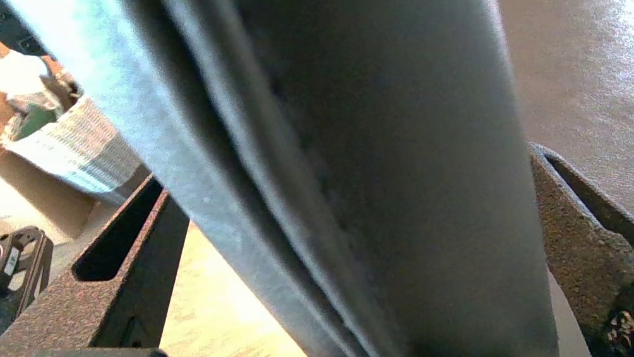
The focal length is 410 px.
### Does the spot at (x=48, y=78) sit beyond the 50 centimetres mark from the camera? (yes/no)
Yes

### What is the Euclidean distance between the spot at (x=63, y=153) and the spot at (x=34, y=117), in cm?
17.5 centimetres

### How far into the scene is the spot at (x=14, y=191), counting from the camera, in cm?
104.0 centimetres

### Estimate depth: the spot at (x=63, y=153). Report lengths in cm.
103.0 centimetres

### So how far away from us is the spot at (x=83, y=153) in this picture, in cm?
104.7 centimetres

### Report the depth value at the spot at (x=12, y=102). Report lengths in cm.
107.6 centimetres

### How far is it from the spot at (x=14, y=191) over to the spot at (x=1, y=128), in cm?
16.4 centimetres

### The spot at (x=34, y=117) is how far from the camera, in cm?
110.2 centimetres

